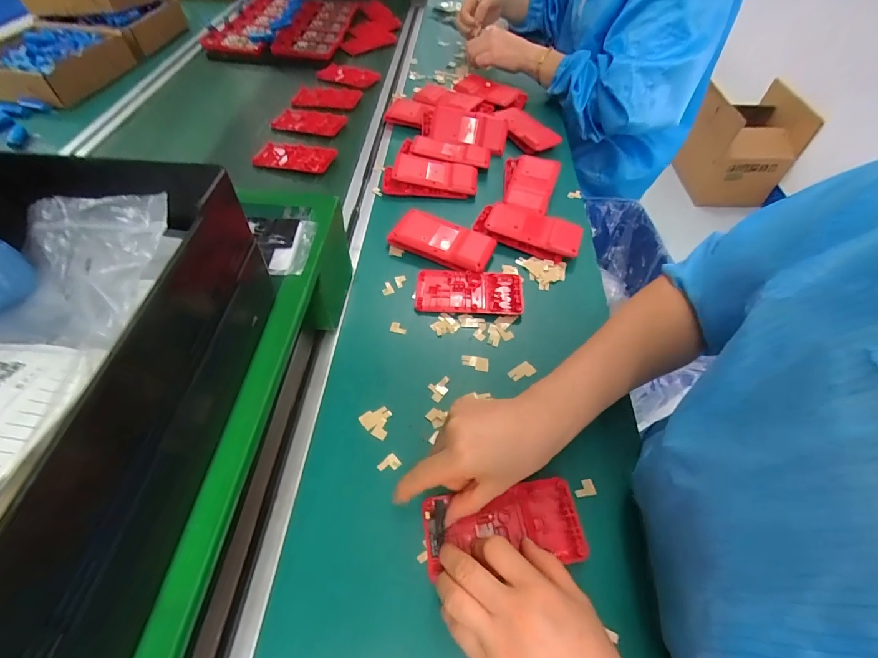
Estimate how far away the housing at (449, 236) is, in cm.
49.8
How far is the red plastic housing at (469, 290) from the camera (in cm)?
46.7
